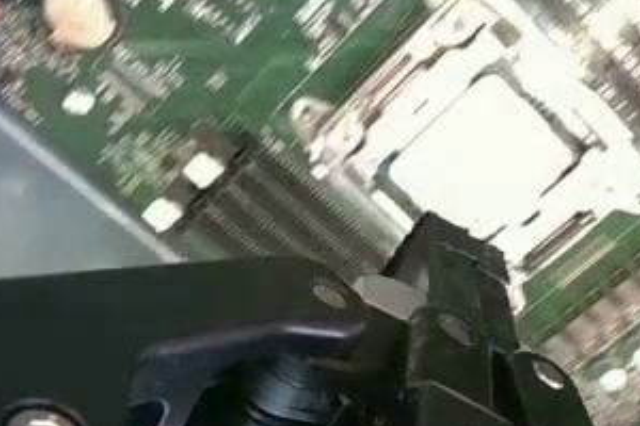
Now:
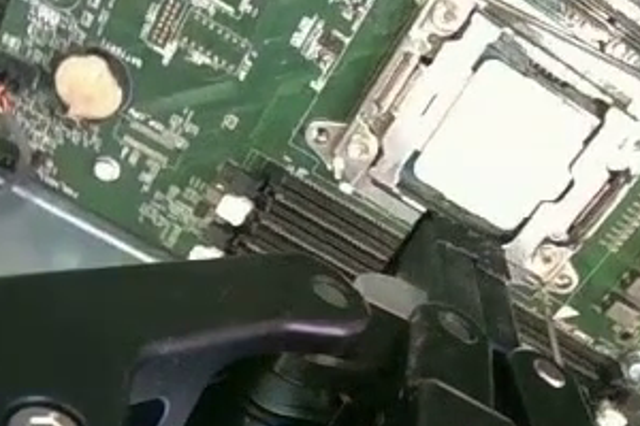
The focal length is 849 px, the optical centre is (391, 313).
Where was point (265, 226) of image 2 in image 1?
[230, 194]
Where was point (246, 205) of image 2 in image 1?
[217, 169]
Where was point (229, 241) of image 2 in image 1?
[191, 201]
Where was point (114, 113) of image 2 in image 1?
[99, 47]
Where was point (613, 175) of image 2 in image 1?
[577, 214]
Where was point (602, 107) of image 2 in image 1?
[582, 146]
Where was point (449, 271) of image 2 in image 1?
[448, 273]
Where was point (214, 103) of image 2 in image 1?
[204, 59]
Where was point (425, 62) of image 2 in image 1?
[425, 66]
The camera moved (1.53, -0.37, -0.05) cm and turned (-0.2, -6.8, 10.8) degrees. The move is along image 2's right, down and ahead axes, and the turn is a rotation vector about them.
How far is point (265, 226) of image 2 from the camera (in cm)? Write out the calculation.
In image 1: (230, 194)
Lens distortion: small
With the camera's turn undone = (230, 194) rotated by (0.2, 6.8, -10.8) degrees = (313, 215)
Shift in x = 313 - 265 = 48 px
Pixels from centre = 313 - 391 = -78 px
Depth = (focal length * move right - pixels from centre * move ahead) / shift = (849 * 1.53 - (-78) * (-0.05)) / 48 = (1298.97 - 3.9) / 48 = 1295.07 / 48 = 27.0 cm
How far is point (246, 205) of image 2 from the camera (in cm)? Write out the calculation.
In image 1: (217, 169)
Lens distortion: small
With the camera's turn undone = (217, 169) rotated by (0.2, 6.8, -10.8) degrees = (296, 194)
Shift in x = 296 - 246 = 50 px
Pixels from centre = 296 - 391 = -95 px
Depth = (focal length * move right - pixels from centre * move ahead) / shift = (849 * 1.53 - (-95) * (-0.05)) / 50 = (1298.97 - 4.75) / 50 = 1294.22 / 50 = 25.9 cm
